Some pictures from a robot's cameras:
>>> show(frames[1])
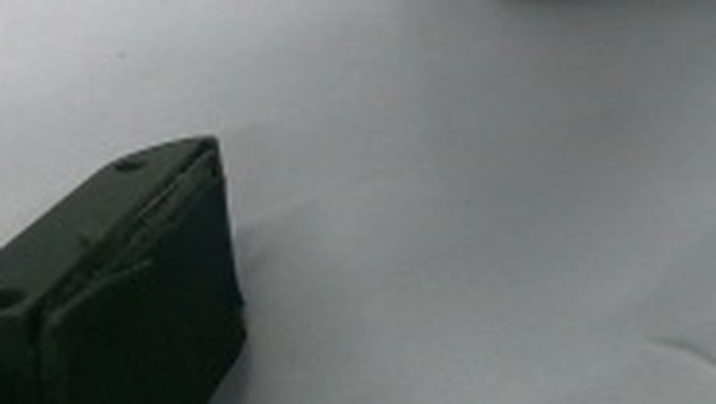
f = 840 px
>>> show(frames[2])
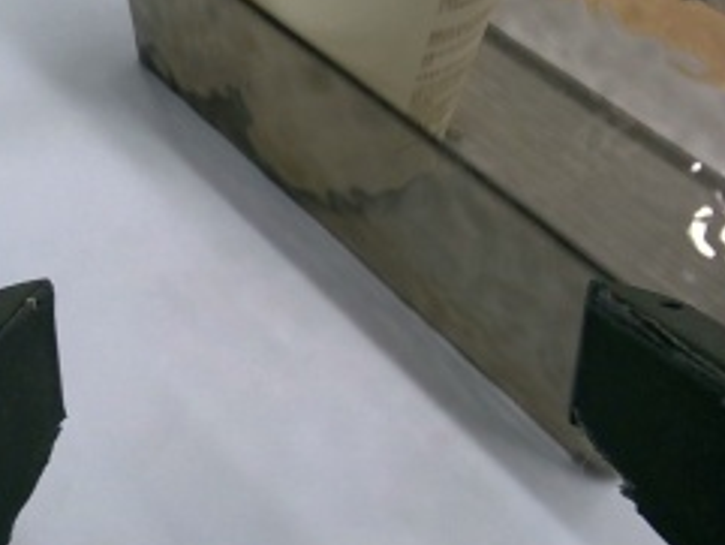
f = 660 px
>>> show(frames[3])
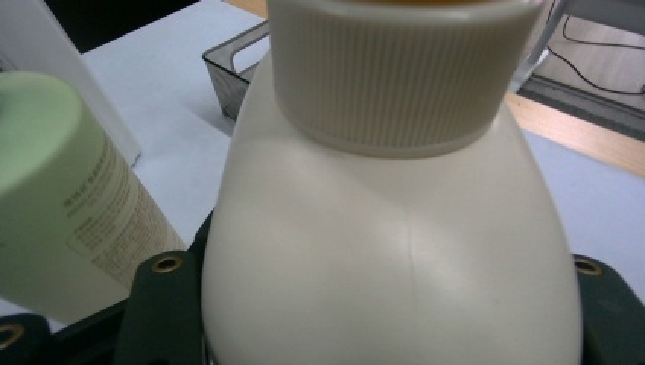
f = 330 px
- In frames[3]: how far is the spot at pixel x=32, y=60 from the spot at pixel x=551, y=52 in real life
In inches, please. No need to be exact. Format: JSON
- {"answer_in": 80}
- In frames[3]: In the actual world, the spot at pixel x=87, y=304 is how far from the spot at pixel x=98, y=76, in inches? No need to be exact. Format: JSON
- {"answer_in": 16}
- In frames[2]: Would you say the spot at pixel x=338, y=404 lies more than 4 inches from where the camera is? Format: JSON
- {"answer": true}
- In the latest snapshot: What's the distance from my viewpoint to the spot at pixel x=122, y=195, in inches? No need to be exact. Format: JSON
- {"answer_in": 6}
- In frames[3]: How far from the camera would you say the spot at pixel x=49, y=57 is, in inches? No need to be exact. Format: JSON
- {"answer_in": 10}
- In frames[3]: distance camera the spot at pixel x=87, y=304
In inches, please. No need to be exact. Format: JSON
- {"answer_in": 6}
